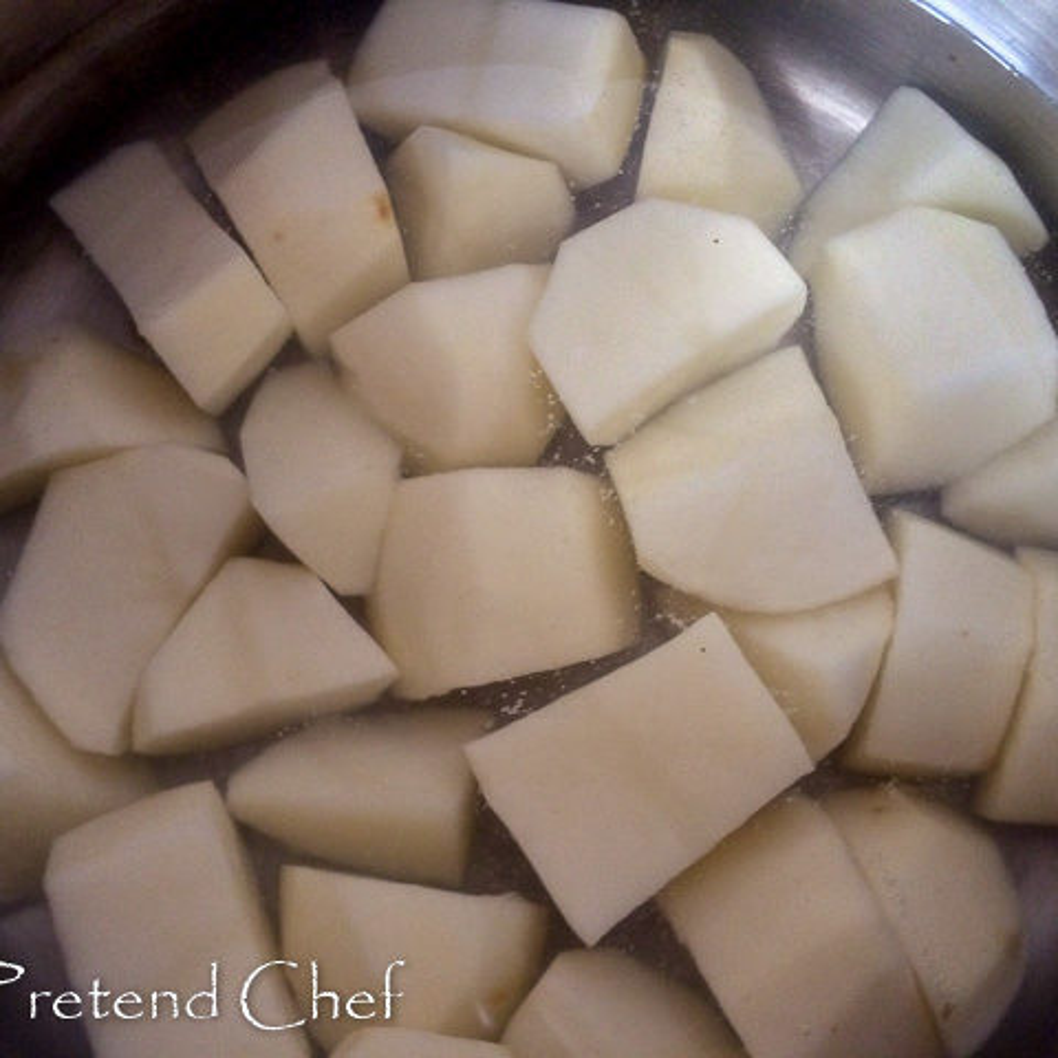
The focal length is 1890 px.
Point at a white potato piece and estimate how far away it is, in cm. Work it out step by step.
Location: (640, 772)
Edges: (521, 847), (763, 688)
Apparent span = sqrt((763 - 521)^2 + (847 - 688)^2) = 290 px
Real span: about 4.0 cm
Depth = focal length * real span / apparent span = 1890 * 4.0 / 290 = 26.1 cm
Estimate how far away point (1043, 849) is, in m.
0.291
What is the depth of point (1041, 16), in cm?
33.1
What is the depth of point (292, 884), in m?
0.267
